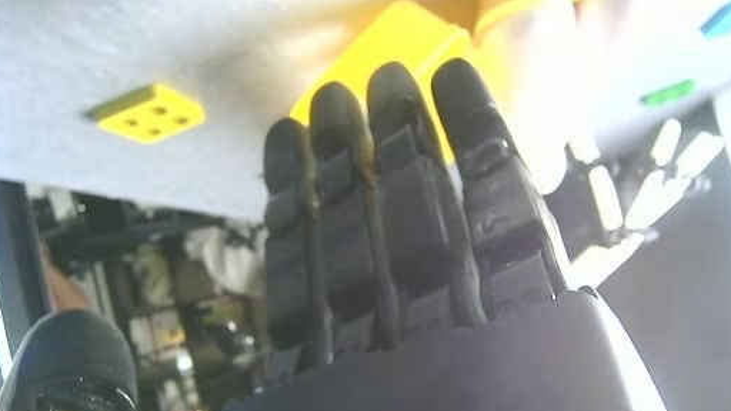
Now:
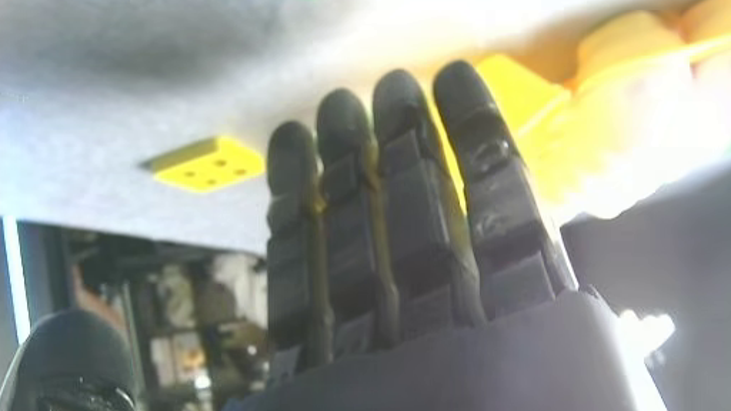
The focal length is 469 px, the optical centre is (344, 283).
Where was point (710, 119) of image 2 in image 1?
[594, 51]
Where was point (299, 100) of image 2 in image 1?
[224, 44]
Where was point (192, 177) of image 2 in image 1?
[134, 126]
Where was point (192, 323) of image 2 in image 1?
[170, 301]
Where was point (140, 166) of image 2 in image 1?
[83, 115]
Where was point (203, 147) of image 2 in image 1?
[141, 95]
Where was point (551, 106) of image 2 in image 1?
[447, 44]
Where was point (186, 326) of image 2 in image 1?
[164, 304]
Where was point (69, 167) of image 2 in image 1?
[15, 118]
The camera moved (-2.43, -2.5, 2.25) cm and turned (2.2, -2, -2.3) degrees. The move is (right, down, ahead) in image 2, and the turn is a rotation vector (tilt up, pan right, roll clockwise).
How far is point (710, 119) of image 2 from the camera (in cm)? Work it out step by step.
Same point in image 1: (594, 51)
Lens distortion: small
Without the rotation = (594, 51) rotated by (-2.2, 2, 2.3) degrees = (620, 79)
Disparity in x = 620 − 710 = -90 px
Pixels from centre = 620 − 344 = 276 px
Depth = (focal length × move right − pixels from centre × move ahead) ÷ disparity = (469 × (-2.43) − 276 × 2.25) ÷ (-90) = (-1139.67 − 621) ÷ (-90) = -1760.67 ÷ (-90) = 19.6 cm
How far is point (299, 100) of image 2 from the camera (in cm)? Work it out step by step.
Same point in image 1: (224, 44)
Lens distortion: small
Without the rotation = (224, 44) rotated by (-2.2, 2, 2.3) degrees = (252, 64)
Disparity in x = 252 − 299 = -47 px
Pixels from centre = 252 − 344 = -92 px
Depth = (focal length × move right − pixels from centre × move ahead) ÷ disparity = (469 × (-2.43) − (-92) × 2.25) ÷ (-47) = (-1139.67 − (-207)) ÷ (-47) = -932.67 ÷ (-47) = 19.8 cm
